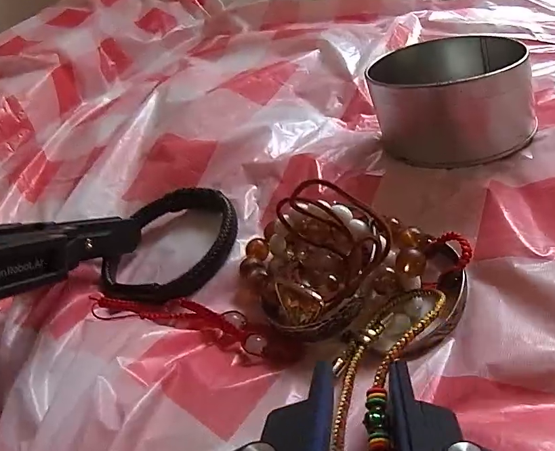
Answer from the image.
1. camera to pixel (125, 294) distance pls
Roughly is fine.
about 195 millimetres
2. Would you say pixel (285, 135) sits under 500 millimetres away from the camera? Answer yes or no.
yes
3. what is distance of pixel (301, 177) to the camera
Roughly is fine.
about 229 millimetres
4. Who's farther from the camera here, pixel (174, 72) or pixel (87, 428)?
pixel (174, 72)
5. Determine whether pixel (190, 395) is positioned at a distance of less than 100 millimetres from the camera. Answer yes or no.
no
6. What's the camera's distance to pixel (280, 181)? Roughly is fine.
about 232 millimetres
